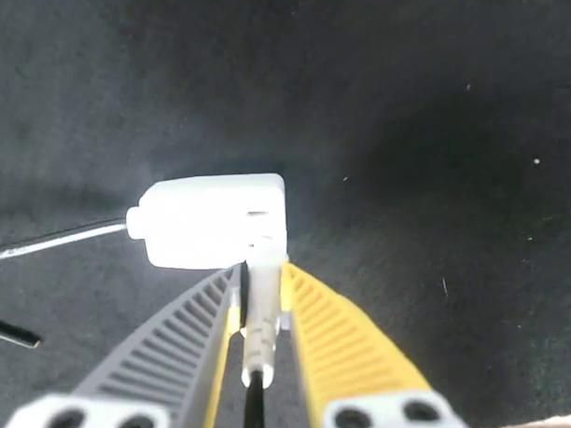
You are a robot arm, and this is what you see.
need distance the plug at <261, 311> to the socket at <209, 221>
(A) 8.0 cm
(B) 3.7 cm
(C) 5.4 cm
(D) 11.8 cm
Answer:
(B) 3.7 cm
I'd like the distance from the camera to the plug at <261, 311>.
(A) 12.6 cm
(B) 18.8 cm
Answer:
(A) 12.6 cm
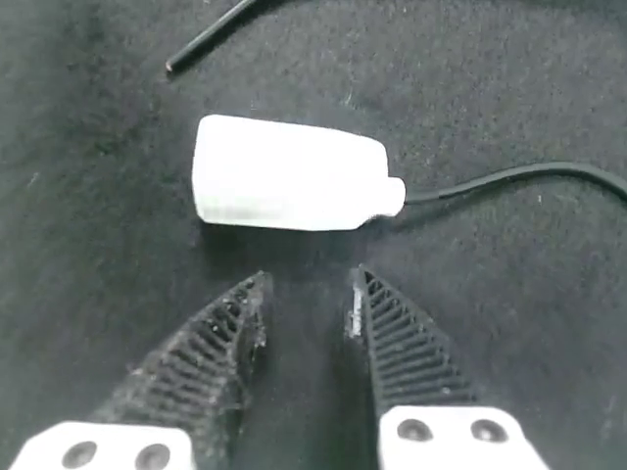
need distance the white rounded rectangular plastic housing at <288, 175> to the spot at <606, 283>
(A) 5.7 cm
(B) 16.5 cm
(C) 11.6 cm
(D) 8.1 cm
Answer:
(C) 11.6 cm
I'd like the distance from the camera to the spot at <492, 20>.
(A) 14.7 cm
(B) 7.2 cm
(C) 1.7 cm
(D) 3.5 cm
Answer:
(A) 14.7 cm
